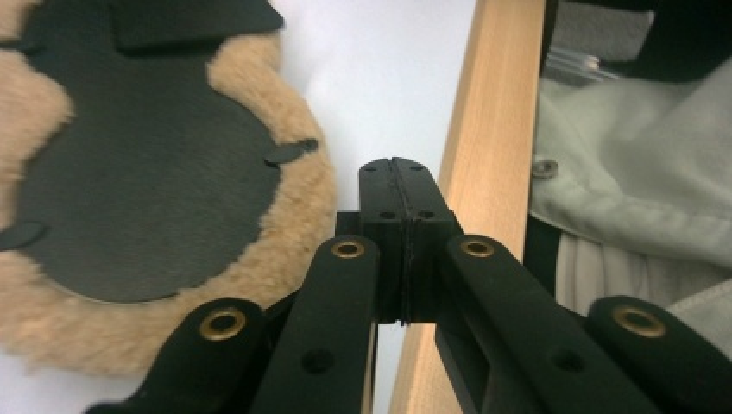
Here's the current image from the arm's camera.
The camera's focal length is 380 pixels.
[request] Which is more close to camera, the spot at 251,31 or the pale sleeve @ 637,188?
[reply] The spot at 251,31
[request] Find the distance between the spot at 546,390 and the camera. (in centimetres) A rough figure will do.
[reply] 5 centimetres
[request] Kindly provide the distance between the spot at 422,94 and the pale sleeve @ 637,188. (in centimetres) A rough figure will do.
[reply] 14 centimetres
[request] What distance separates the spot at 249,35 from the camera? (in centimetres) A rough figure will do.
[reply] 19 centimetres
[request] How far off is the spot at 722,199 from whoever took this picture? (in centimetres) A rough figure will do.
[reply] 19 centimetres
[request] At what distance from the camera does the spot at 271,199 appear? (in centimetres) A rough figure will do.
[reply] 16 centimetres
